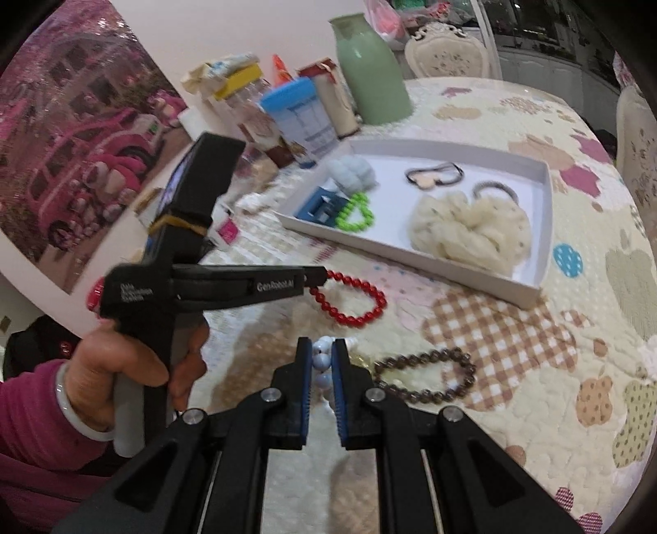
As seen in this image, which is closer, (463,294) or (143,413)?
(143,413)

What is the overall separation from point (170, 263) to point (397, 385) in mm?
178

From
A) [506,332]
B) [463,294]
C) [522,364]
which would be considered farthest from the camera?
[463,294]

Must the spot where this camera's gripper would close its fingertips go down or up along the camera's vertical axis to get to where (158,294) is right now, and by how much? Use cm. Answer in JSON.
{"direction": "up", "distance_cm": 3.0}

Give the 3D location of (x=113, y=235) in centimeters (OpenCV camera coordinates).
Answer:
(-43.5, -9.7, 40.0)

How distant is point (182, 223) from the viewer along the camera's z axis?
11.1 cm

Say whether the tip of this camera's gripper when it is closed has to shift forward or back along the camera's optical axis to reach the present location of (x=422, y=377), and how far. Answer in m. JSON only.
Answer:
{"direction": "forward", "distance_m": 0.045}

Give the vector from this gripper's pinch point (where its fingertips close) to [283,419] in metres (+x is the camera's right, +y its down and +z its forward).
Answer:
(-0.012, 0.007, -0.059)

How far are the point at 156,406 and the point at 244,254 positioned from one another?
281 millimetres

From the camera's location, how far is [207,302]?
11.2 cm

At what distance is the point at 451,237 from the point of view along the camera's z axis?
0.182m

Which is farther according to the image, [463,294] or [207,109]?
[207,109]

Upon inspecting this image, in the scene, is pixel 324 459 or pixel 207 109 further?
pixel 207 109

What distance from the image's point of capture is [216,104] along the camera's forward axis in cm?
43.6

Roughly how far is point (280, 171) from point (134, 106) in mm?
389

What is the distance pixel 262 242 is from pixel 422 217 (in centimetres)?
23.8

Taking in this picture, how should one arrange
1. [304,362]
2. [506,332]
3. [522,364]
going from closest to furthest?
1. [304,362]
2. [522,364]
3. [506,332]

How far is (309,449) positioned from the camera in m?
0.174

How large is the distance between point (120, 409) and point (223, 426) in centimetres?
10.4

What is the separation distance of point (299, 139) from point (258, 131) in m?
0.121

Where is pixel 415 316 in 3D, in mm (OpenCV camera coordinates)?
(87, 31, 207)

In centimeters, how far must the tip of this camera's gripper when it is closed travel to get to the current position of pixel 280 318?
14.8

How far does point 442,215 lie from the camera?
0.713 ft

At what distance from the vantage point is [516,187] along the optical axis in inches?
9.00

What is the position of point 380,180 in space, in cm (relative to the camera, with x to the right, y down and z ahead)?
(9.3, -14.9, 34.3)

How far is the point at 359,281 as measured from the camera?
249mm

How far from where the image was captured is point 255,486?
4.2 cm
